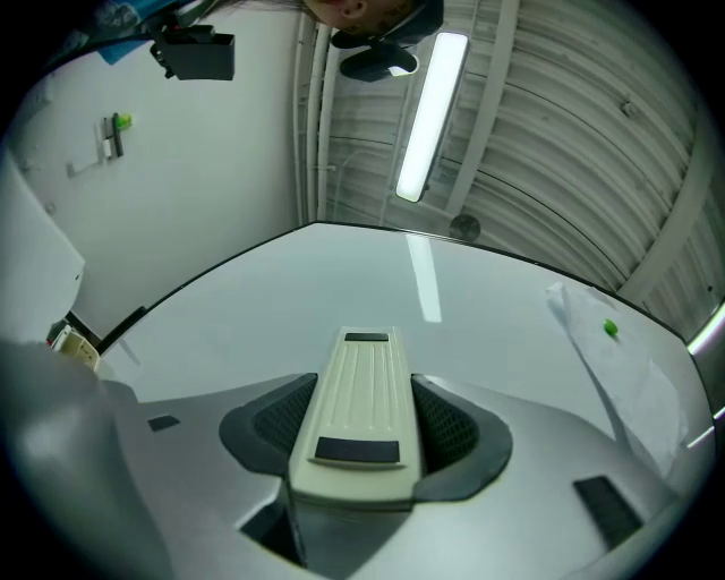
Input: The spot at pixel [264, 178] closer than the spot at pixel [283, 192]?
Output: Yes.
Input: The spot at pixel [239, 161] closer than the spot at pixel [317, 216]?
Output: Yes.
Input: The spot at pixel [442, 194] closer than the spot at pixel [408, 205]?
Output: Yes.
